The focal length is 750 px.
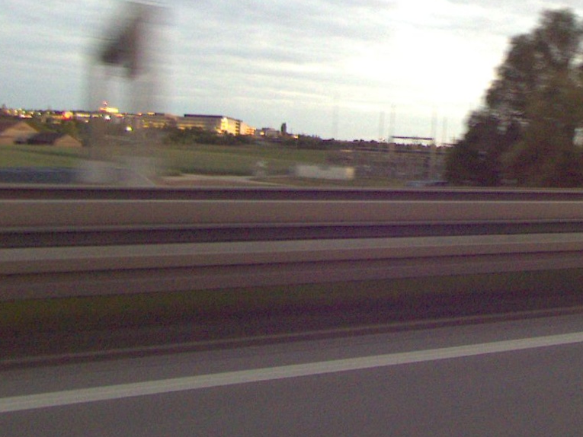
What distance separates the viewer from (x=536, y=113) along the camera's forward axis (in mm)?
73042

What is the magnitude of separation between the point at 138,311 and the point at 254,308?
3.47 feet

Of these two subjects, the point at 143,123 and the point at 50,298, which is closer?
the point at 50,298

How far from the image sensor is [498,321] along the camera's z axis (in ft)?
24.4

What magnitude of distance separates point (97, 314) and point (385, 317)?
2.62m

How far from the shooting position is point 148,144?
2884 cm

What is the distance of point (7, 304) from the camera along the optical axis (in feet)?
19.7

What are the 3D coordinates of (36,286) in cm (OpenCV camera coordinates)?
(-190, 49, 605)

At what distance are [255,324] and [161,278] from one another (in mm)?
985

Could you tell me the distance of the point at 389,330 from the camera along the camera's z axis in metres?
6.96

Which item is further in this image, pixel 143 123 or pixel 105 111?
pixel 105 111

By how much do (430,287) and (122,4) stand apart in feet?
92.8

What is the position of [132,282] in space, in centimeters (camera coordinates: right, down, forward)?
(-125, 49, 635)

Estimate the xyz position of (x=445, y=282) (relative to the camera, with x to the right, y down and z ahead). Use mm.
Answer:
(1709, 684, 8193)

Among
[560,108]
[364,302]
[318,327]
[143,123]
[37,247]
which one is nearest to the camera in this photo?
[318,327]

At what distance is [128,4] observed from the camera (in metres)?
30.1

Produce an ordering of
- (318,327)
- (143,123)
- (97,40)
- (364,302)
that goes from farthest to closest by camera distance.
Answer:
(97,40), (143,123), (364,302), (318,327)

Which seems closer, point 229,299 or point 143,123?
point 229,299

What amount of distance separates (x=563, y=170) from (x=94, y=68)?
4589 cm

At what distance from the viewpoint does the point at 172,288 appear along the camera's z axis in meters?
6.43

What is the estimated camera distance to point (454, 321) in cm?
728

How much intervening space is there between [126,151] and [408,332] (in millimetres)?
22968

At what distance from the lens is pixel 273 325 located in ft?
22.8
